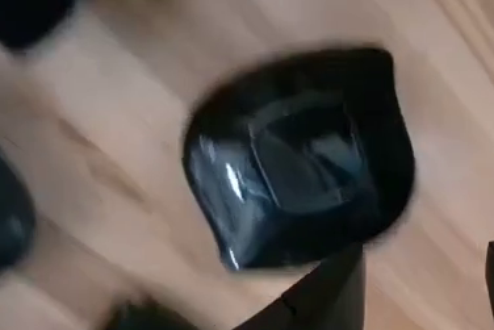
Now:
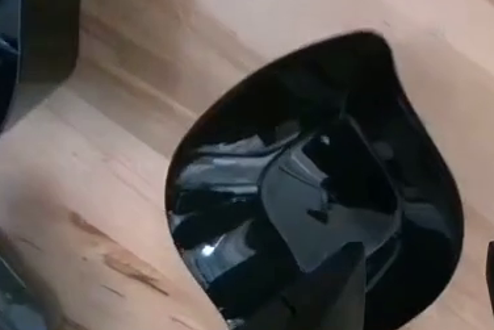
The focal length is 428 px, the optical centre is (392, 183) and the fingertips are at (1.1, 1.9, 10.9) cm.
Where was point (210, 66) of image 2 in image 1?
[232, 26]
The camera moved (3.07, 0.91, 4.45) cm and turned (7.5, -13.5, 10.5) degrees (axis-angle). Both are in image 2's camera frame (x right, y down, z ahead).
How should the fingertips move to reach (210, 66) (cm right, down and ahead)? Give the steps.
Same point in image 1: (232, 26)
Lens distortion: small
With the camera's turn undone = (232, 26) rotated by (-7.5, 13.5, -10.5) degrees = (324, 114)
Parallax in x = 324 - 210 = 114 px
Pixels from centre = 324 - 392 = -68 px
Depth = (focal length * move right - pixels from centre * move ahead) / parallax = (428 * 3.07 - (-68) * 4.45) / 114 = (1313.96 - (-302.6)) / 114 = 1616.56 / 114 = 14.2 cm
Right of the camera = (x - centre x) * depth / focal length = (210 - 392) * 14.2 / 428 = -6.0 cm
Down from the camera = (y - centre y) * depth / focal length = (66 - 183) * 14.2 / 428 = -3.9 cm
Offset = (right, down, depth) - fingertips = (-6.0, -3.9, 14.2) - (1.1, 1.9, 10.9) = (-7.1, -5.8, 3.3) cm
Is that point where the fingertips would close? no
